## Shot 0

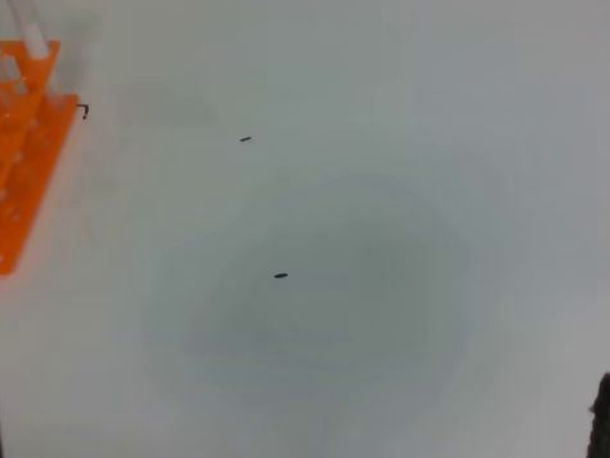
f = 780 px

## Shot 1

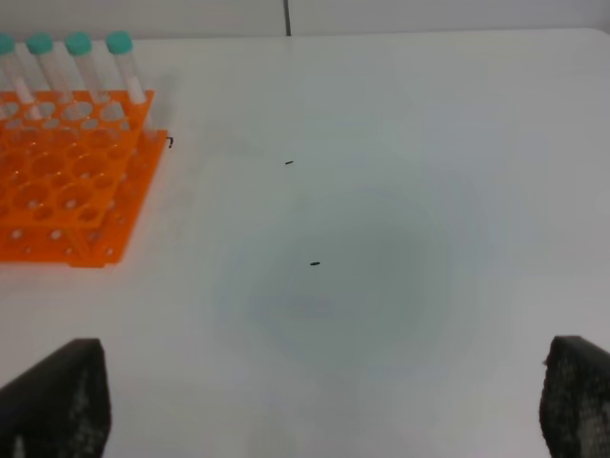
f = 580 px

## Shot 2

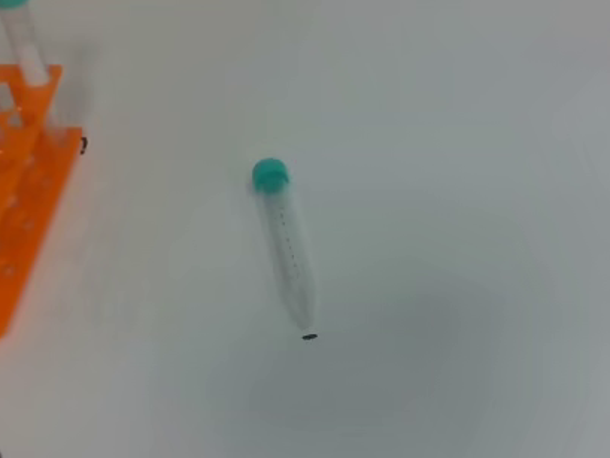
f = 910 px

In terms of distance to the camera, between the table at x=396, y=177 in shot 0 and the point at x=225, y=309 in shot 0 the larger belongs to the table at x=396, y=177 in shot 0.
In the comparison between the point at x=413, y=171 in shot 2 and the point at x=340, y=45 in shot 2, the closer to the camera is the point at x=413, y=171 in shot 2.
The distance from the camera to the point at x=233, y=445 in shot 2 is 42.8 centimetres.
